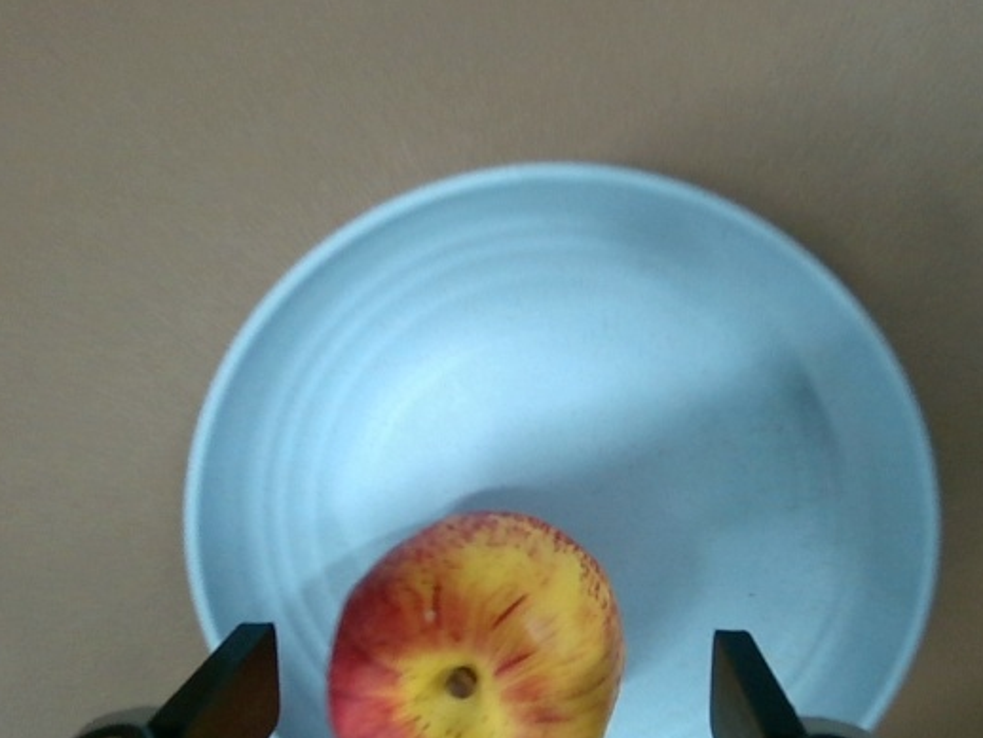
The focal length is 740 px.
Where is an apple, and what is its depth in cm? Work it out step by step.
Position in the image: (481, 651)
Endpoints: (338, 624), (611, 712)
Span in the image = sqrt((611 - 338)**2 + (712 - 624)**2) = 287 px
Actual span ~ 6.6 cm
Depth = focal length * actual span / span in the image = 740 * 6.6 / 287 = 17.0 cm
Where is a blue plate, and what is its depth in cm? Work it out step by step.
Position in the image: (598, 350)
Endpoints: (186, 502), (936, 502)
Span in the image = 936 - 186 = 750 px
Actual span ~ 19.5 cm
Depth = focal length * actual span / span in the image = 740 * 19.5 / 750 = 19.2 cm
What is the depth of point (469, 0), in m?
0.197
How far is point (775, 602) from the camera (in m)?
0.212
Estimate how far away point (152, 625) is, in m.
0.233
